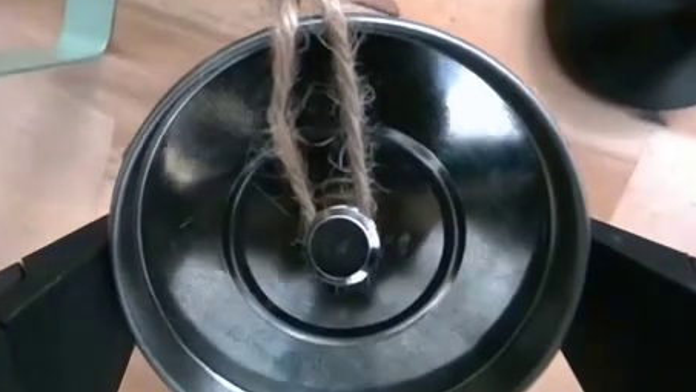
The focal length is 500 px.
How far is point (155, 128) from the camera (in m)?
0.078
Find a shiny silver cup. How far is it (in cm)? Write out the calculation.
Pixel: (348, 222)
Endpoints: (112, 209), (584, 209)
Size in pixels = 584 - 112 = 472 px
Physical size ≈ 7.2 cm
Distance = focal length · physical size / size in pixels = 500 · 7.2 / 472 = 7.6 cm
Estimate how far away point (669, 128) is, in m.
0.167
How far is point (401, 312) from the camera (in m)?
0.083
